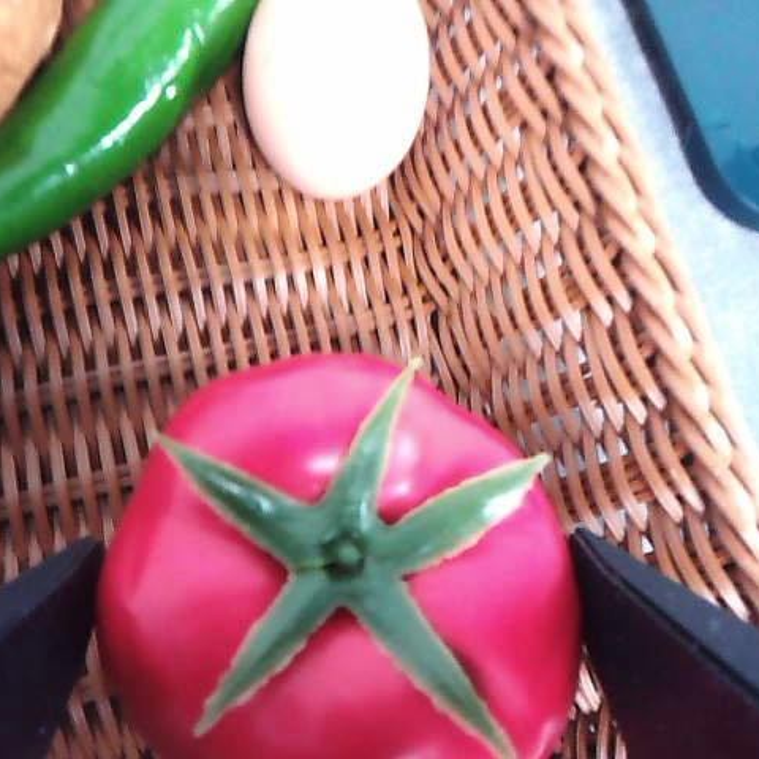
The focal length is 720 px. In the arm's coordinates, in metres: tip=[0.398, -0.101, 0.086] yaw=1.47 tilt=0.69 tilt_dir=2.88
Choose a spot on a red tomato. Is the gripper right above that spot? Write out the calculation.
Red tomato: pixel (342, 587)
Spot straight below the gripper: (343, 553)
Gap right in the picture ≈ -0.003 m
Gap up in the picture ≈ -0.007 m
Picture right, in the arm's axes = (cos(yaw), sin(yaw)) = (cos(1.47), sin(1.47)) = (0.101, 0.995)
Picture up, in the arm's axes = (-sin(yaw), cos(yaw)) = (-0.995, 0.101)
Move = gap right * picture right + gap up * picture up = -0.003 * (0.101, 0.995) + (-0.007) * (-0.995, 0.101) = (0.007, -0.004) m
New position = tip + move = (0.398, -0.101) + (0.007, -0.004) = (0.405, -0.105) m
Length of the move = sqrt(0.007^2 + (-0.004)^2) = 0.008 m
Lined up (within 0.02 m)? 0.008 < 0.02, so yes
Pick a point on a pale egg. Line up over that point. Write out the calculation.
Pale egg: pixel (334, 87)
Spot straight below the gripper: (343, 553)
Gap right in the picture ≈ 0.000 m
Gap up in the picture ≈ 0.100 m
Picture right, in the arm's axes = (cos(yaw), sin(yaw)) = (cos(1.47), sin(1.47)) = (0.101, 0.995)
Picture up, in the arm's axes = (-sin(yaw), cos(yaw)) = (-0.995, 0.101)
Move = gap right * picture right + gap up * picture up = 0.000 * (0.101, 0.995) + 0.100 * (-0.995, 0.101) = (-0.100, 0.010) m
New position = tip + move = (0.398, -0.101) + (-0.100, 0.010) = (0.298, -0.091) m
Length of the move = sqrt((-0.100)^2 + 0.010^2) = 0.100 m
Already lined up (within 0.02 m)? 0.100 >= 0.02, so no
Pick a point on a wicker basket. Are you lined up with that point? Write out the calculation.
Wicker basket: pixel (500, 285)
Spot straight below the gripper: (343, 553)
Gap right in the picture ≈ 0.041 m
Gap up in the picture ≈ 0.062 m
Picture right, in the arm's axes = (cos(yaw), sin(yaw)) = (cos(1.47), sin(1.47)) = (0.101, 0.995)
Picture up, in the arm's axes = (-sin(yaw), cos(yaw)) = (-0.995, 0.101)
Move = gap right * picture right + gap up * picture up = 0.041 * (0.101, 0.995) + 0.062 * (-0.995, 0.101) = (-0.058, 0.047) m
New position = tip + move = (0.398, -0.101) + (-0.058, 0.047) = (0.340, -0.054) m
Length of the move = sqrt((-0.058)^2 + 0.047^2) = 0.075 m
Lined up (within 0.02 m)? 0.075 >= 0.02, so no
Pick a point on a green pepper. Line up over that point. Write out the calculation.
Green pepper: pixel (43, 151)
Spot straight below the gripper: (343, 553)
Gap right in the picture ≈ -0.063 m
Gap up in the picture ≈ 0.086 m
Picture right, in the arm's axes = (cos(yaw), sin(yaw)) = (cos(1.47), sin(1.47)) = (0.101, 0.995)
Picture up, in the arm's axes = (-sin(yaw), cos(yaw)) = (-0.995, 0.101)
Move = gap right * picture right + gap up * picture up = -0.063 * (0.101, 0.995) + 0.086 * (-0.995, 0.101) = (-0.092, -0.054) m
New position = tip + move = (0.398, -0.101) + (-0.092, -0.054) = (0.306, -0.155) m
Length of the move = sqrt((-0.092)^2 + (-0.054)^2) = 0.107 m
Already lined up (within 0.02 m)? 0.107 >= 0.02, so no
